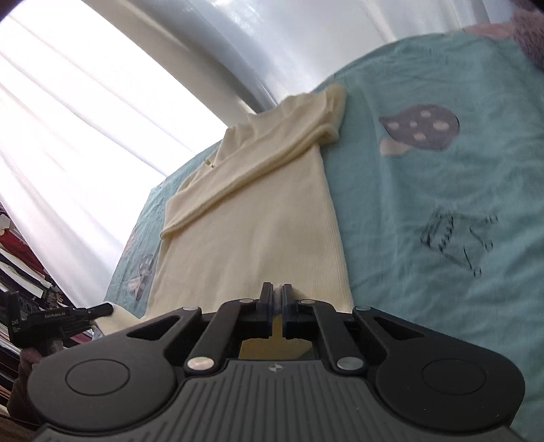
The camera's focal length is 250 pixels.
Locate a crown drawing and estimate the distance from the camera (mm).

(456, 238), 140 mm

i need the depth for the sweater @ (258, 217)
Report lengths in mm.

304

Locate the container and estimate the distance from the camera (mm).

not in frame

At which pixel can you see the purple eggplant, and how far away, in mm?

no purple eggplant in view

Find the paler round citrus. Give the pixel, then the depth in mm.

can't see any paler round citrus

